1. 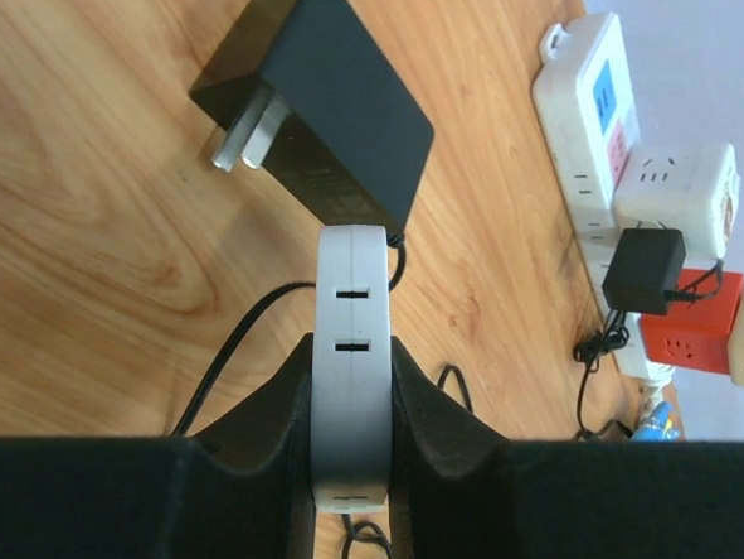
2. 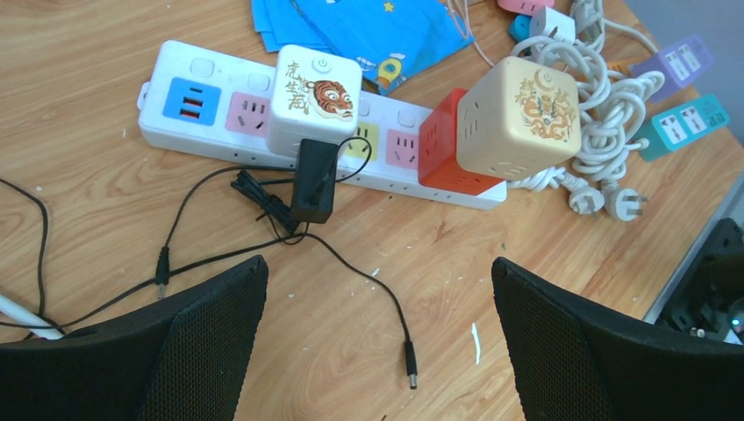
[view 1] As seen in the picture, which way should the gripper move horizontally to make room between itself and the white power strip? left
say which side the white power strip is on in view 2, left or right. left
